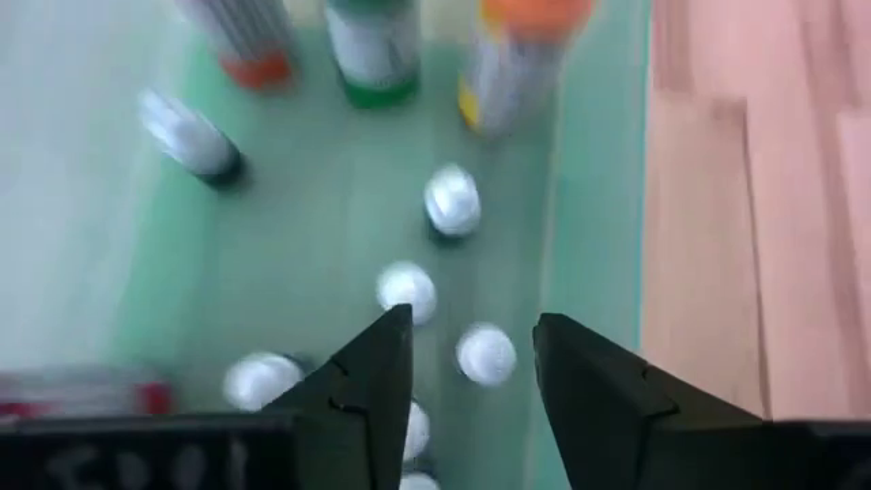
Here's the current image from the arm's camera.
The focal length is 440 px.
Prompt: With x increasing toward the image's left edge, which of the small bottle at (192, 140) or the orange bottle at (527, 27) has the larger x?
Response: the small bottle

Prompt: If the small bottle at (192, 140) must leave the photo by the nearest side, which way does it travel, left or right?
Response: left

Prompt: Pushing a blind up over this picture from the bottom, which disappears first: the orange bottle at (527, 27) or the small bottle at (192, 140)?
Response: the small bottle

